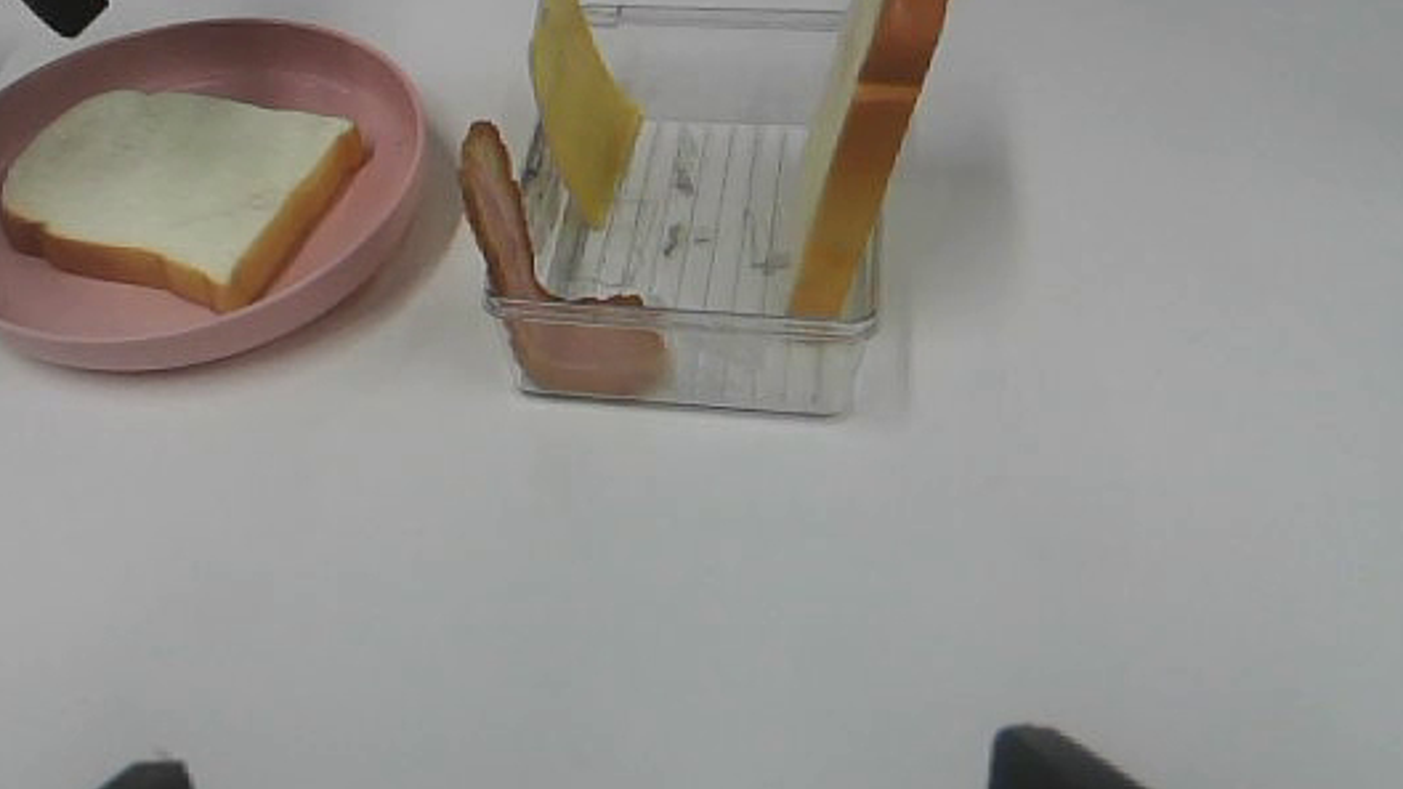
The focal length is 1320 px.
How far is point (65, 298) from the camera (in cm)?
52.4
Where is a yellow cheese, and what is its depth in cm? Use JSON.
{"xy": [591, 126], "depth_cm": 54.1}
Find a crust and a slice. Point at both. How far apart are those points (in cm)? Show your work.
Crust: pixel (107, 261), depth ≈ 52.0 cm
Slice: pixel (179, 192), depth ≈ 53.0 cm
Offset in the image plane ≈ 3.8 cm
Depth offset = 53.0 - 52.0 = 1.0 cm
Distance = sqrt(offset in the image plane^2 + depth offset^2) = sqrt(3.8^2 + 1.0^2) = 3.9 cm
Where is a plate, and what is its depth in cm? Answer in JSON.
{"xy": [73, 320], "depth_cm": 51.6}
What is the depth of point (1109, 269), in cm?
50.6
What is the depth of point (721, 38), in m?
0.561
